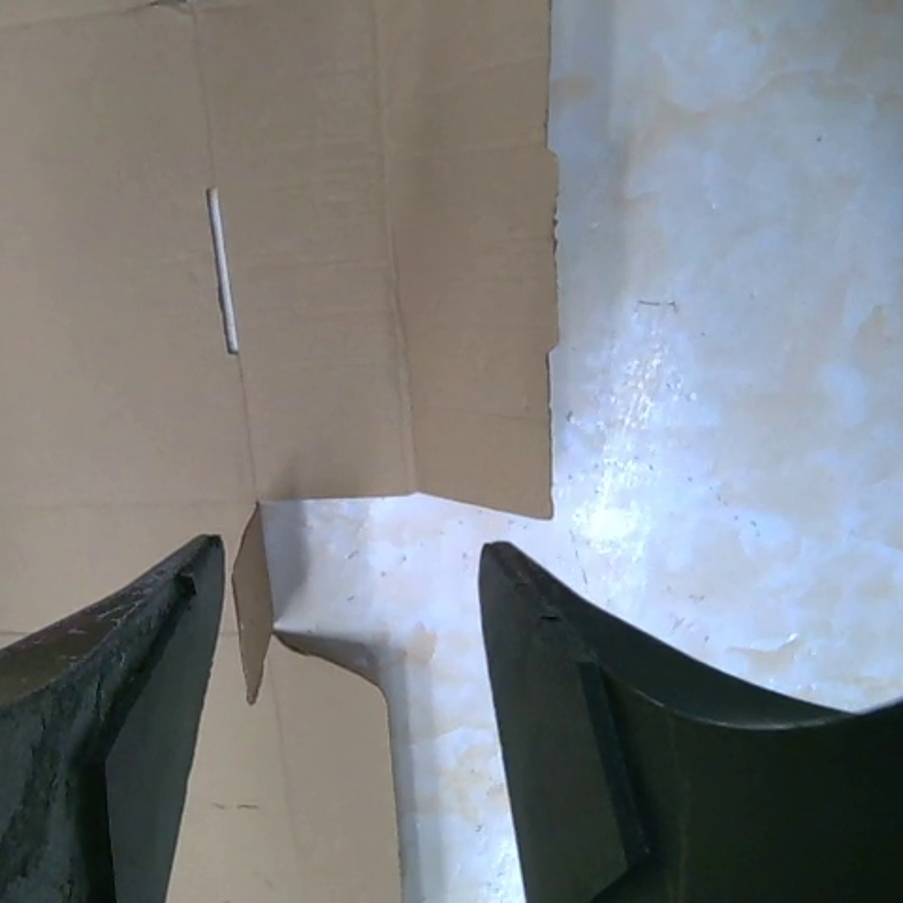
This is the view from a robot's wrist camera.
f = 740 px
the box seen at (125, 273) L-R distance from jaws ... 8.5cm left
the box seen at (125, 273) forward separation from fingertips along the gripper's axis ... 15.1cm
